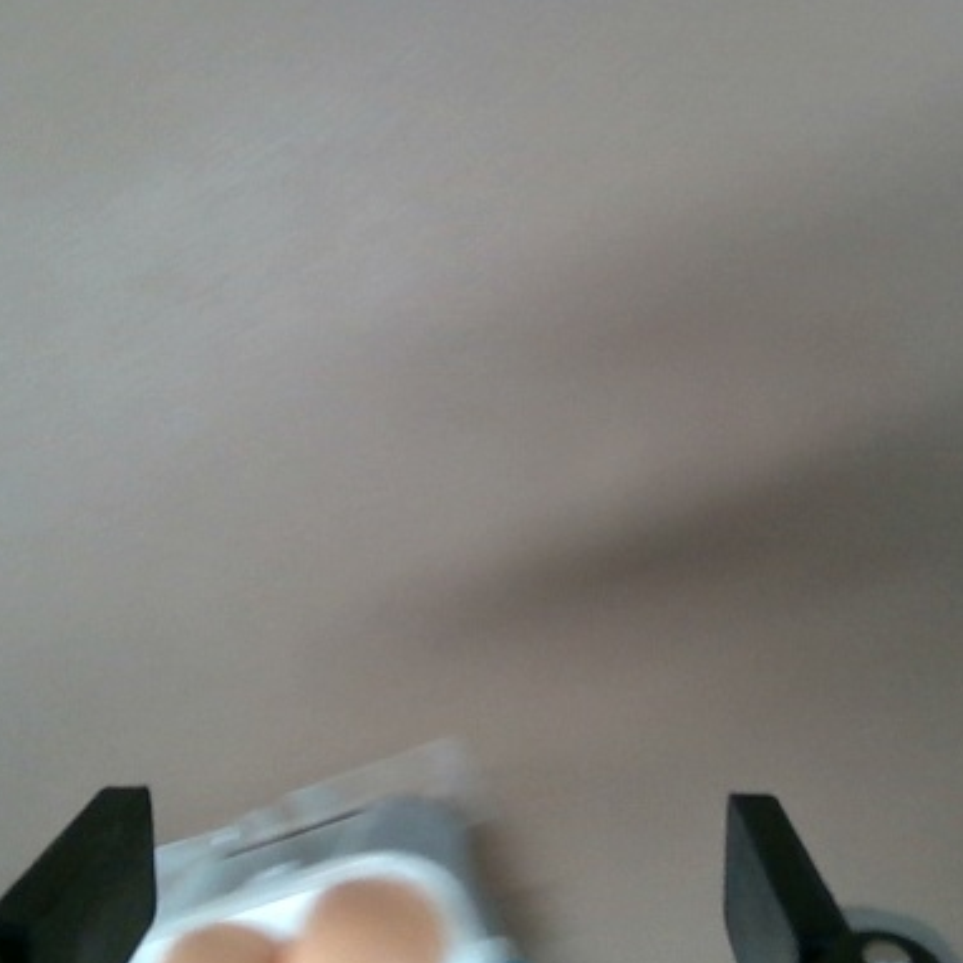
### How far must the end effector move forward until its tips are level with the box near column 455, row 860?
4.4 in

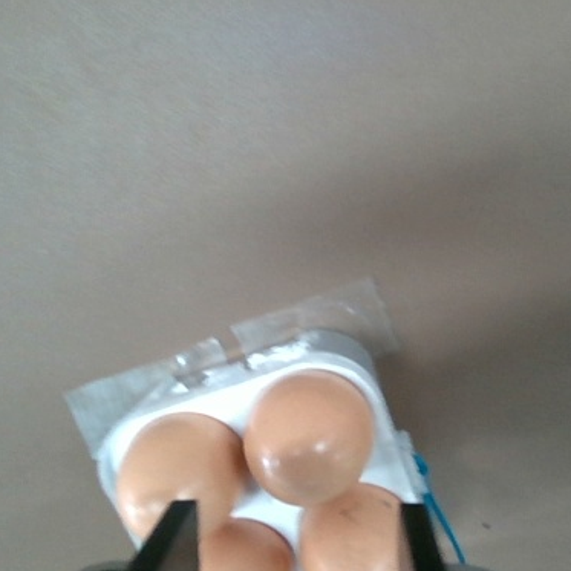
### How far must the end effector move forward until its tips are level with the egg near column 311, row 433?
0.9 in

